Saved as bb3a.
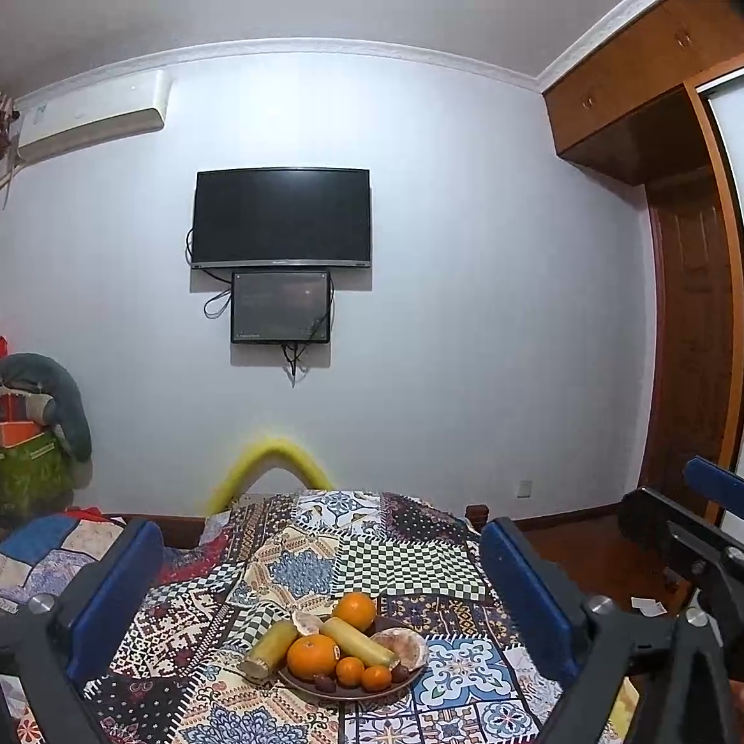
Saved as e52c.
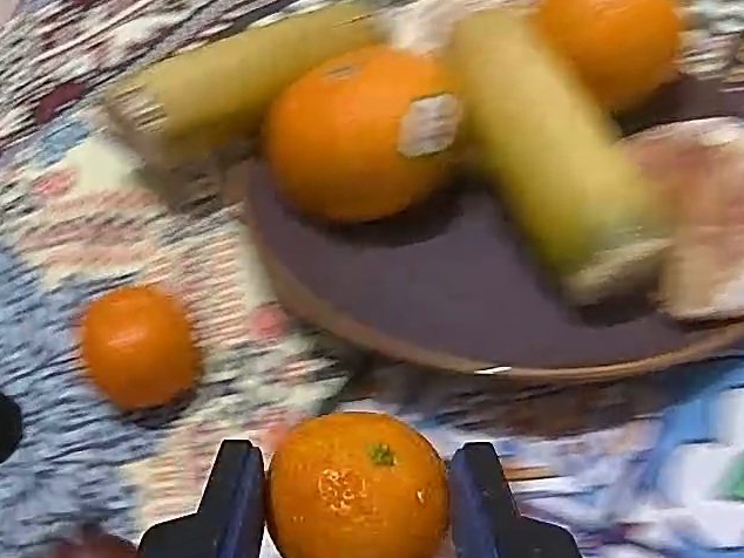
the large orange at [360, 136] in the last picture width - 0.06 meters
